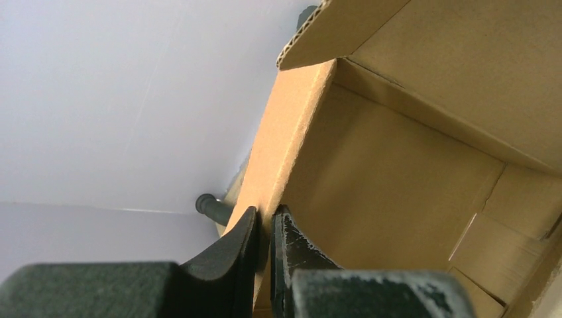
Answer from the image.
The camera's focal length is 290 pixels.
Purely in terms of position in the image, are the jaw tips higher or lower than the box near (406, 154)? lower
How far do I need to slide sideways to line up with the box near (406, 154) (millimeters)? right: 109 millimeters
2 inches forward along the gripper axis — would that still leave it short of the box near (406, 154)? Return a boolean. true
